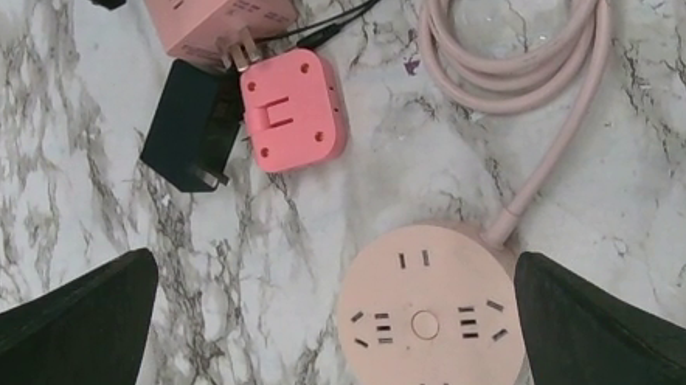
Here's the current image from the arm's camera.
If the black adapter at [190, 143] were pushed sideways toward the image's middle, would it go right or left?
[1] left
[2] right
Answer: [2] right
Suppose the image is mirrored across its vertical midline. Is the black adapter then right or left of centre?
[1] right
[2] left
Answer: [1] right
